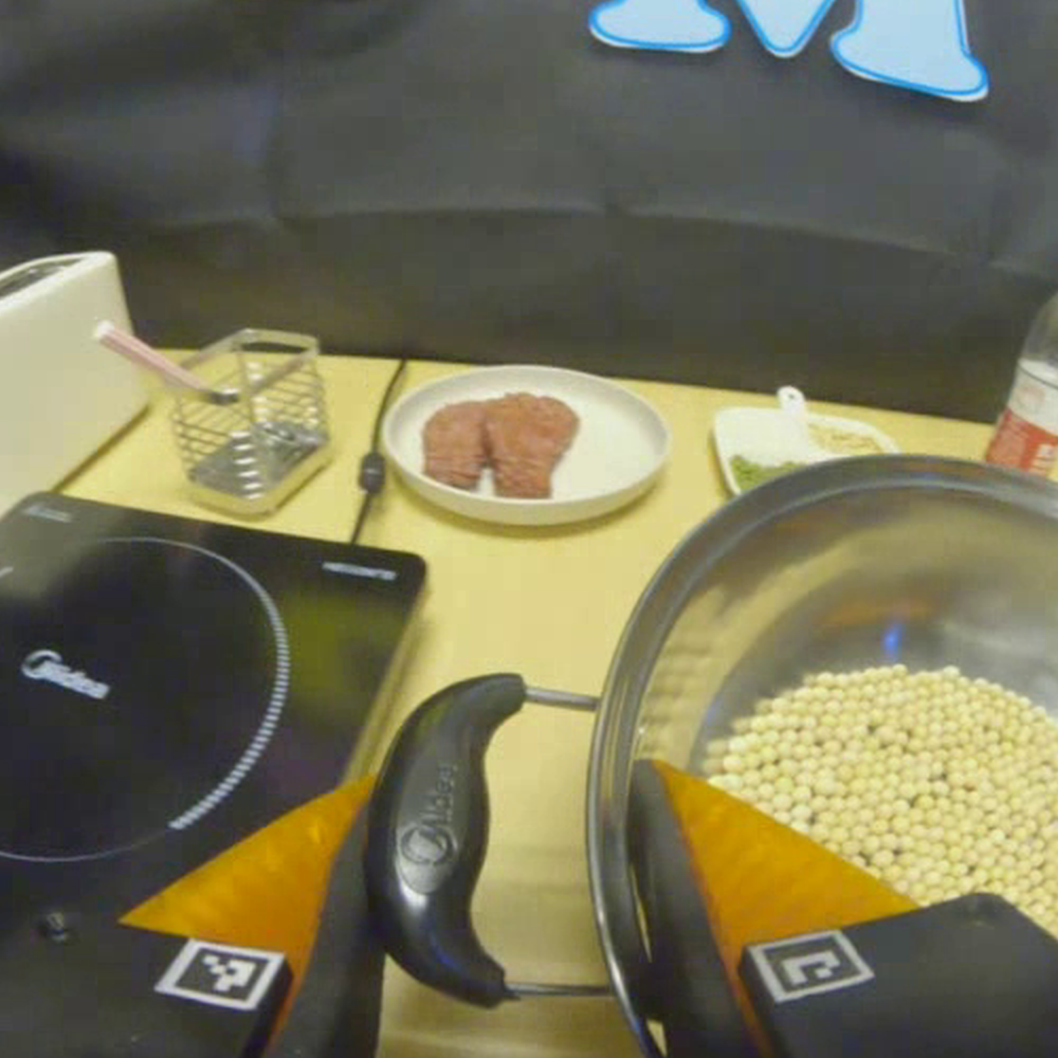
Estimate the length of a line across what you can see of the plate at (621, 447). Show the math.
Actual size ≈ 23.3 cm
Opposite edges: (381, 446), (669, 446)
Apparent size = 669 - 381 = 288 px
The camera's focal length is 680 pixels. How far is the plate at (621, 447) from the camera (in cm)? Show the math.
Distance = focal length × actual size / apparent size = 680 × 23.3 / 288 = 55.0 cm
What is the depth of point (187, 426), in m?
0.455
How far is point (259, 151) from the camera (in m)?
0.571
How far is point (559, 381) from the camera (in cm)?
61.3
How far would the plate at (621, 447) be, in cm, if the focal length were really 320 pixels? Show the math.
Distance = focal length × actual size / apparent size = 320 × 23.3 / 288 = 25.9 cm
